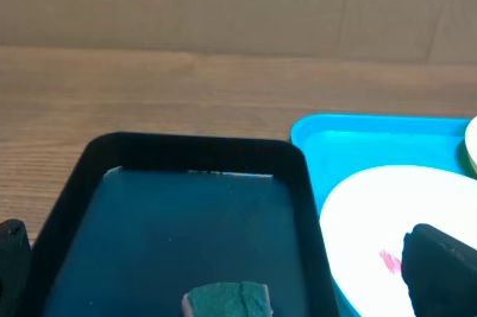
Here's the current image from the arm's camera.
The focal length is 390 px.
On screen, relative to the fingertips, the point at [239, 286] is lower.
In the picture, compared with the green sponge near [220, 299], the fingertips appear higher.
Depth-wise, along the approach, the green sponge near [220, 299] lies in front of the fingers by 8 cm.
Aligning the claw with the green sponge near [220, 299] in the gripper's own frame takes 0 cm right and 13 cm down.
